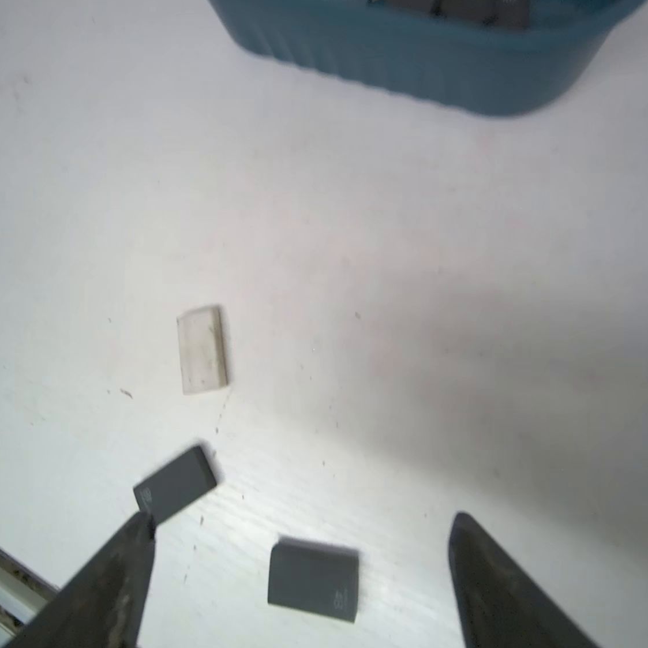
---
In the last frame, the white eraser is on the left.
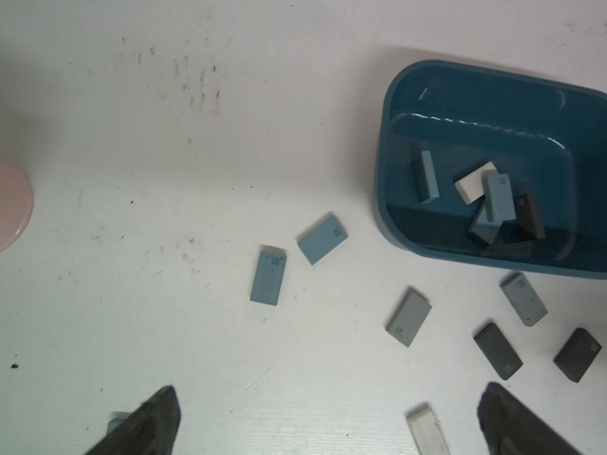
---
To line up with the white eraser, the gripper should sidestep right.
